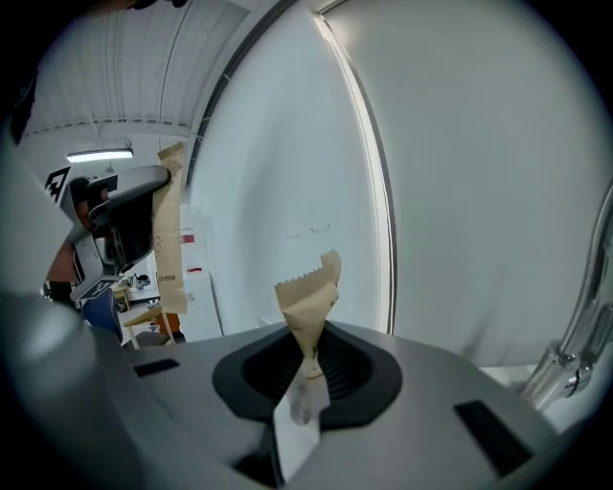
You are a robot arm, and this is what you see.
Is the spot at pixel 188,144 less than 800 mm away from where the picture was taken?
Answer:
no
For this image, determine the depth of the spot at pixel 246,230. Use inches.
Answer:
The depth is 18.8 in.
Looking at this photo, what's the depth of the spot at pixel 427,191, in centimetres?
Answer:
About 26.9 cm.
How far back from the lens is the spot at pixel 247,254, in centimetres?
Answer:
Looks like 48.2 cm.
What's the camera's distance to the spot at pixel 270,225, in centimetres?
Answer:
That's 36.7 cm.
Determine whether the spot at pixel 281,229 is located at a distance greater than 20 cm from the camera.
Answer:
yes
